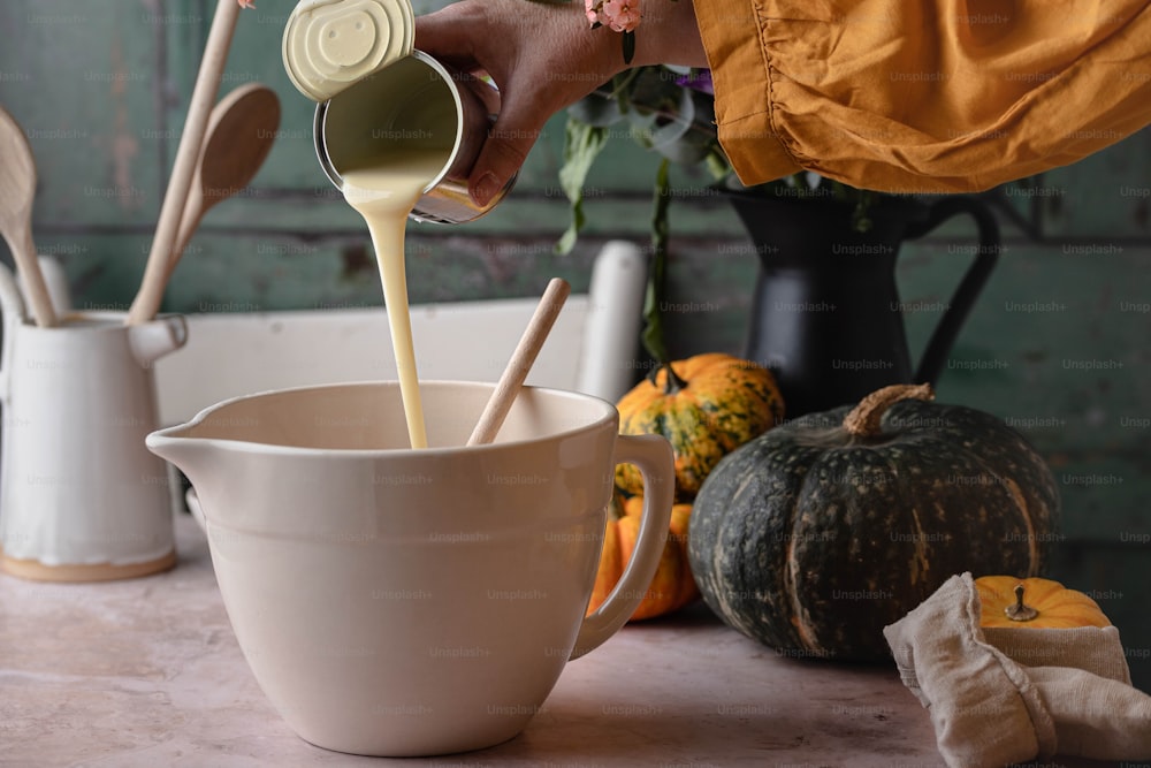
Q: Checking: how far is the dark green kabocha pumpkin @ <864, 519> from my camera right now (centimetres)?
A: The camera is 103 centimetres from the dark green kabocha pumpkin @ <864, 519>.
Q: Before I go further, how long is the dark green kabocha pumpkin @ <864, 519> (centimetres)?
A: Around 21 centimetres long.
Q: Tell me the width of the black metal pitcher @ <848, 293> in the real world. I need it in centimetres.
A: About 18 centimetres across.
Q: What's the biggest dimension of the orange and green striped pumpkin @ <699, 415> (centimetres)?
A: I'd guess 12 centimetres.
